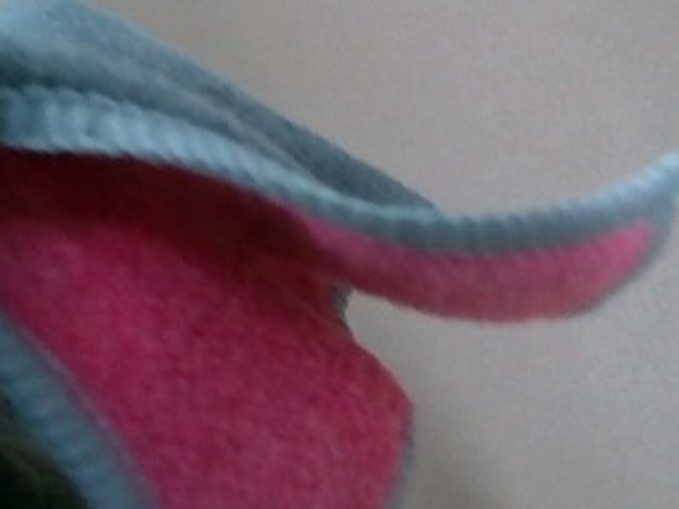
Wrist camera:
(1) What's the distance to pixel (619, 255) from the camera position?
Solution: 4 in.
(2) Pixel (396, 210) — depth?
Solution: 4 in.
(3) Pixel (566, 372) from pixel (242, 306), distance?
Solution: 12 in.
